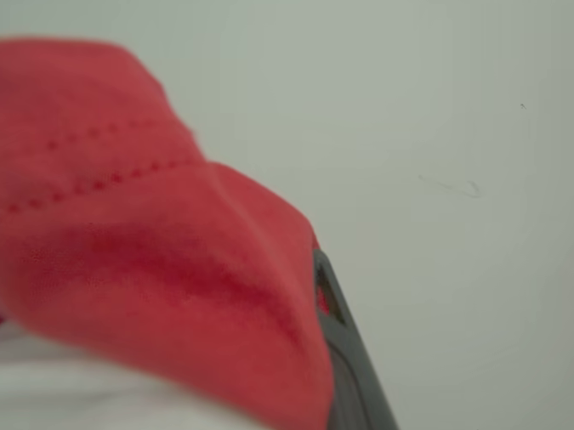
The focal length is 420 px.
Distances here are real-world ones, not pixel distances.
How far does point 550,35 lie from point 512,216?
16.3 centimetres

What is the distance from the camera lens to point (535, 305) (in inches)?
16.34

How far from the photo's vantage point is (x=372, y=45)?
309 millimetres

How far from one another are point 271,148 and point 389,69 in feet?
0.352

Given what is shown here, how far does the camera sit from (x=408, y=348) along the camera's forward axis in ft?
1.210

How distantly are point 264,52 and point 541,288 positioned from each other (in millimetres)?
360

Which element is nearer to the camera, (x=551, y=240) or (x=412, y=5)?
(x=412, y=5)

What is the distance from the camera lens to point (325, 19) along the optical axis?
29.8cm

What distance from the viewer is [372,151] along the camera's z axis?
32.9 centimetres

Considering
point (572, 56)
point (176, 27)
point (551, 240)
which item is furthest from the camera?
point (551, 240)

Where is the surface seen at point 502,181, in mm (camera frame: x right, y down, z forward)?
(203, -32, 388)

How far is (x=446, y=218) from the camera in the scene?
36.2 centimetres

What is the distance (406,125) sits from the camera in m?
0.330

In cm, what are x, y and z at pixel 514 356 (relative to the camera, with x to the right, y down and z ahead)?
(22.9, 14.3, 40.5)

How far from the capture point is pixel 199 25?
28.4 centimetres

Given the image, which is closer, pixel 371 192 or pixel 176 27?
pixel 176 27

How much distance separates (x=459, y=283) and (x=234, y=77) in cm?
26.3

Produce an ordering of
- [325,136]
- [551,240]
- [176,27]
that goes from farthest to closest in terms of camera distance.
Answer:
[551,240] > [325,136] > [176,27]

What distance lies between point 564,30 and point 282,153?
269mm

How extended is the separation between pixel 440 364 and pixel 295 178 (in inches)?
8.88

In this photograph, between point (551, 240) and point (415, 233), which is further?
point (551, 240)

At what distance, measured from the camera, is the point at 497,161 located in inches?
14.86

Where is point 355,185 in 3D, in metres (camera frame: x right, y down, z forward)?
(0.054, -0.023, 0.332)
